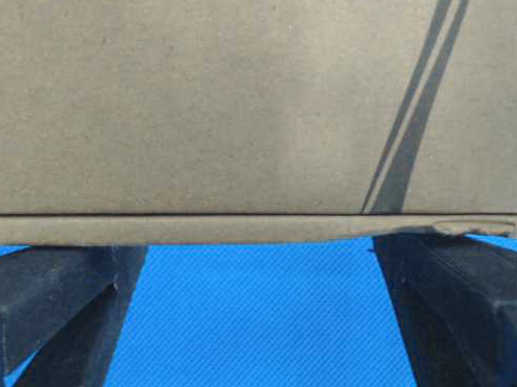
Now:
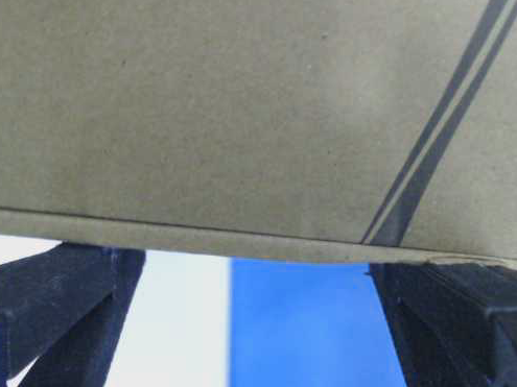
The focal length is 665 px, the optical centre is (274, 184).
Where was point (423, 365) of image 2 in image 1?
on the gripper
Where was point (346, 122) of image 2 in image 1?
moved
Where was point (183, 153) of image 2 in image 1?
moved
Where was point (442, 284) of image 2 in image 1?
on the gripper
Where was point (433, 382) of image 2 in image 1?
on the gripper
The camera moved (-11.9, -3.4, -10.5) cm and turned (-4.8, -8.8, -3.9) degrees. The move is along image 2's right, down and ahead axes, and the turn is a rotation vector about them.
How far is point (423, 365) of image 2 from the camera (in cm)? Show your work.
Same point in image 1: it moves with the camera, so can't triangulate
Depth ≈ 13.0 cm
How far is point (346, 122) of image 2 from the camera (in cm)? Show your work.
Same point in image 1: it moved, so can't triangulate
Depth ≈ 11.7 cm
